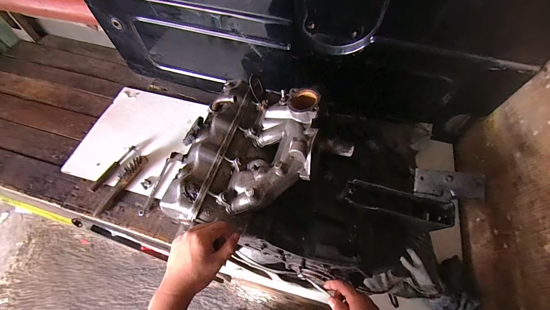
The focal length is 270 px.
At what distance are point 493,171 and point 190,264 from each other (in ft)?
2.35

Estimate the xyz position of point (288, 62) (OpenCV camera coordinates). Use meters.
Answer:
(0.037, -0.262, 0.749)

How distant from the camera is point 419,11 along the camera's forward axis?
54.1 cm

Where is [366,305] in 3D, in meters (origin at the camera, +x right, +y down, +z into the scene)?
(0.146, 0.239, 0.424)

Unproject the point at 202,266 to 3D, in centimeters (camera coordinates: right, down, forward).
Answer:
(-10.3, 15.9, 38.1)

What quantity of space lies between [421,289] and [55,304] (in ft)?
4.87

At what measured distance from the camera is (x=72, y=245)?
4.345 ft

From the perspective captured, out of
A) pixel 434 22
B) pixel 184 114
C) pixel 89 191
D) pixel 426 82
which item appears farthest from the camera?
pixel 184 114

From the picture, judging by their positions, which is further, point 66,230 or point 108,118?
point 66,230

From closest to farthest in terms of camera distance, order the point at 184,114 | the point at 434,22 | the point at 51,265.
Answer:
the point at 434,22, the point at 184,114, the point at 51,265

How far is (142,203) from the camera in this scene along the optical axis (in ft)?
2.51

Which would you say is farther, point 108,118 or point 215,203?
point 108,118

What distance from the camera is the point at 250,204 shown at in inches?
17.19

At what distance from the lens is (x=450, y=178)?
467mm

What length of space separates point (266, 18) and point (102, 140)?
63.8 centimetres

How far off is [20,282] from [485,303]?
5.798ft

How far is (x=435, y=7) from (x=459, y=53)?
0.12 m

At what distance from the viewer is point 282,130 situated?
501mm

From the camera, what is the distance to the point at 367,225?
508mm

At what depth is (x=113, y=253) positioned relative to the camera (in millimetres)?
1305

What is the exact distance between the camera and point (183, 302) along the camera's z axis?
0.36 m

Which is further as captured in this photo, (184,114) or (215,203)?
(184,114)

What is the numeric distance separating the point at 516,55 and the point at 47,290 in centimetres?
190.8
